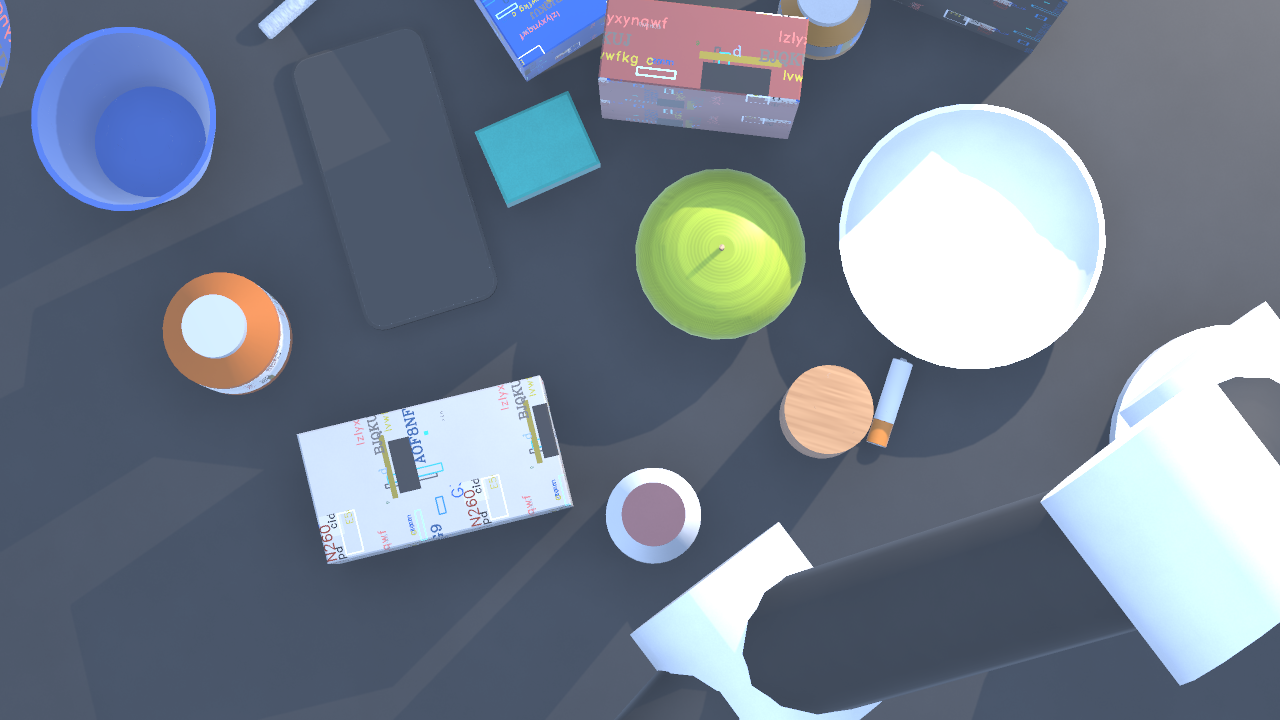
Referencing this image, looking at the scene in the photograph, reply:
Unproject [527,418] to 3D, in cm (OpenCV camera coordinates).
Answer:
(-5.5, 2.8, 209.7)

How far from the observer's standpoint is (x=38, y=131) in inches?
81.24

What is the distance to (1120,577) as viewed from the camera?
1.77 metres

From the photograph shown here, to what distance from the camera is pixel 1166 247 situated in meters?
2.17

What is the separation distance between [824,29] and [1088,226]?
0.549 ft

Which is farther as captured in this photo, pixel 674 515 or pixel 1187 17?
pixel 1187 17

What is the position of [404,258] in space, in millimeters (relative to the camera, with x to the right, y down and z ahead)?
(-118, -51, 2167)

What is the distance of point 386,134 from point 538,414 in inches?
6.92

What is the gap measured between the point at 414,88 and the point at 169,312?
0.18 m

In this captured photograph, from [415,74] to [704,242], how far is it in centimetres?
18.3

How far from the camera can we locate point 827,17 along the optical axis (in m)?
2.09

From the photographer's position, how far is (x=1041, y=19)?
6.754 ft

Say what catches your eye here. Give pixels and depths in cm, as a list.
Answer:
- battery (889,402): 216.0 cm
- box (701,67): 200.4 cm

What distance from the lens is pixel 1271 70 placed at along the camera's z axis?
217.9cm

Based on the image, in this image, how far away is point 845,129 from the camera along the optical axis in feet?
7.14

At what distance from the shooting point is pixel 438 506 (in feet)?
6.87

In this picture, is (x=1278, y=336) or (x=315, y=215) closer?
(x=1278, y=336)

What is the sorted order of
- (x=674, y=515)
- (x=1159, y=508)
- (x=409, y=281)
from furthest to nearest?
(x=409, y=281), (x=674, y=515), (x=1159, y=508)
